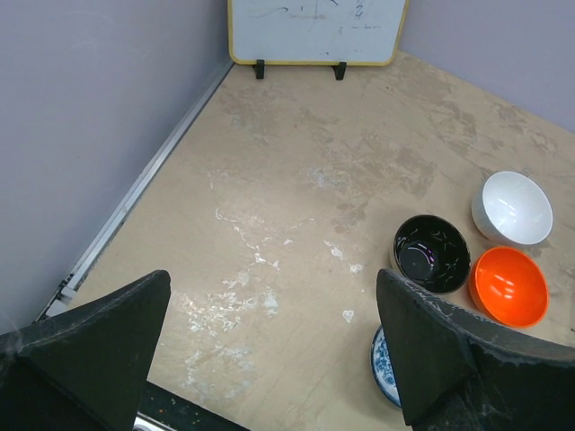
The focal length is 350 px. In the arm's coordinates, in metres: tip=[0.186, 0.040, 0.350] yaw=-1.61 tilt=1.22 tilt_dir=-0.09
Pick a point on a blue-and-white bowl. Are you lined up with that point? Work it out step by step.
Blue-and-white bowl: pixel (382, 370)
Spot straight below the gripper: (243, 332)
Gap right in the image ≈ 0.180 m
Gap up in the image ≈ -0.046 m
Image right, in the arm's axes = (cos(yaw), sin(yaw)) = (cos(-1.61), sin(-1.61)) = (-0.039, -0.999)
Image up, in the arm's axes = (-sin(yaw), cos(yaw)) = (0.999, -0.039)
Move = gap right × image right + gap up × image up = 0.180 × (-0.039, -0.999) + (-0.046) × (0.999, -0.039) = (-0.053, -0.178) m
New position = tip + move = (0.186, 0.040) + (-0.053, -0.178) = (0.133, -0.138) m
Length of the move = √((-0.053)² + (-0.178)²) = 0.186 m
Lined up (within 0.02 m)? 0.186 ≥ 0.02, so no
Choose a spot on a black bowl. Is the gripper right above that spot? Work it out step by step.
Black bowl: pixel (432, 256)
Spot straight below the gripper: (243, 332)
Gap right in the image ≈ 0.270 m
Gap up in the image ≈ 0.109 m
Image right, in the arm's axes = (cos(yaw), sin(yaw)) = (cos(-1.61), sin(-1.61)) = (-0.039, -0.999)
Image up, in the arm's axes = (-sin(yaw), cos(yaw)) = (0.999, -0.039)
Move = gap right × image right + gap up × image up = 0.270 × (-0.039, -0.999) + 0.109 × (0.999, -0.039) = (0.098, -0.274) m
New position = tip + move = (0.186, 0.040) + (0.098, -0.274) = (0.284, -0.234) m
Length of the move = √(0.098² + (-0.274)²) = 0.291 m
Lined up (within 0.02 m)? 0.291 ≥ 0.02, so no
